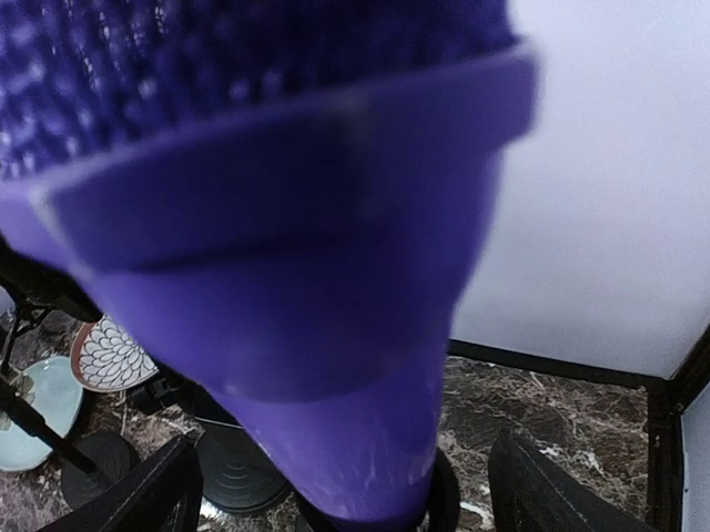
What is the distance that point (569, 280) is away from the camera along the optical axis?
0.32m

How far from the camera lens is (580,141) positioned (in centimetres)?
24.4

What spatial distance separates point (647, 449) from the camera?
0.857 ft

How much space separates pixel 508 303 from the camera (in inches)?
14.33

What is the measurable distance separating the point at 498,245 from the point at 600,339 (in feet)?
0.53

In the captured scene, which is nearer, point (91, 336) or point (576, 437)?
point (576, 437)

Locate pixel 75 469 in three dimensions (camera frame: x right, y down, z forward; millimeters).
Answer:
(-300, 226, 310)

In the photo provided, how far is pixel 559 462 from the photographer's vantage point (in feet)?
0.92

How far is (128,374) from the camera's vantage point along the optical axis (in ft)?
1.41

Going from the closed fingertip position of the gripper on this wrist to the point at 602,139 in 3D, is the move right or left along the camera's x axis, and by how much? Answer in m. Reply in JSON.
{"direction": "right", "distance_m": 0.198}

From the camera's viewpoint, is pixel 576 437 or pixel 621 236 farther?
pixel 576 437

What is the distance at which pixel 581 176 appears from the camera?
0.26m

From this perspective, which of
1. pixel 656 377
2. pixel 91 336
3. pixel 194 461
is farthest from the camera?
pixel 91 336

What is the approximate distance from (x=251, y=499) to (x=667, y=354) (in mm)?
451

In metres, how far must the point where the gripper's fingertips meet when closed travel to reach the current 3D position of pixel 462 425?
0.29

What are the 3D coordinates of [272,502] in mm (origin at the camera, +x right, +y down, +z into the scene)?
(-64, 210, 290)

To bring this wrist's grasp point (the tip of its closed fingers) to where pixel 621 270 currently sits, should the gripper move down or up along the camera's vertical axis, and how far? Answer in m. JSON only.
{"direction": "up", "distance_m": 0.048}

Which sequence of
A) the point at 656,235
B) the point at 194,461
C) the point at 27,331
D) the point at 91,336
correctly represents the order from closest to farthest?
the point at 194,461
the point at 656,235
the point at 91,336
the point at 27,331

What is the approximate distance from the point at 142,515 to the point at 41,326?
0.72 metres

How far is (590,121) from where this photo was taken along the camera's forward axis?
232 millimetres

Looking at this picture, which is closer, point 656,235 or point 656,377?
point 656,235

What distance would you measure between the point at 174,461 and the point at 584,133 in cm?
31.5

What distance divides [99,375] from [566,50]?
2.015 feet

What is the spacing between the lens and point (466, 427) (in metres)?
0.33

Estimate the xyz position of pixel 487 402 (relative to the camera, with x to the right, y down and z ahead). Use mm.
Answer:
(144, 137, 350)

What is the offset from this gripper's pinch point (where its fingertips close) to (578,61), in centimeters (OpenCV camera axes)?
(16.8, -20.0, 11.7)
